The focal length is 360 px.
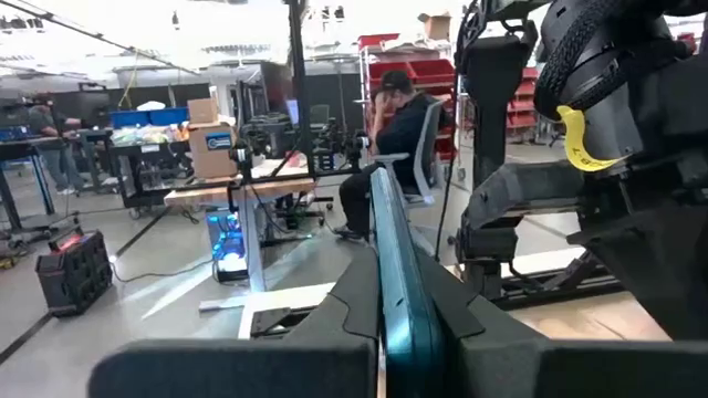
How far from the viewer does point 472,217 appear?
19.6 cm

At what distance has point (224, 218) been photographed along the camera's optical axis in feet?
7.905

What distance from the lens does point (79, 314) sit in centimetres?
211.8

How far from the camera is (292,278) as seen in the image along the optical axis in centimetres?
234.8

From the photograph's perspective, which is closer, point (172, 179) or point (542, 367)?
point (542, 367)

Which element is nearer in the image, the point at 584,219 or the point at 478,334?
the point at 478,334

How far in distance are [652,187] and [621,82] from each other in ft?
0.180

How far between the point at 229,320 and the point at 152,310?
547 millimetres

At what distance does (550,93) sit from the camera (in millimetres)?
215

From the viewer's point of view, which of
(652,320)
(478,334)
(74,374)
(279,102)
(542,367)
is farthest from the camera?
(279,102)

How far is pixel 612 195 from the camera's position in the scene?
16.6cm

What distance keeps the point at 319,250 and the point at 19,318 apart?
1873 millimetres

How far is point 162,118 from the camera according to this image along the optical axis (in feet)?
11.959

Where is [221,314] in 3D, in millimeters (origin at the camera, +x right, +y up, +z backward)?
(-770, -645, -2042)

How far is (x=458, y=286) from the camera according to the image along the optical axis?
0.253 feet

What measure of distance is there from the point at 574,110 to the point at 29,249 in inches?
167.25

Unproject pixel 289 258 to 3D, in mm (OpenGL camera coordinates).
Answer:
(-497, -416, -2657)

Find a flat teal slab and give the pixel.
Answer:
(389, 239)
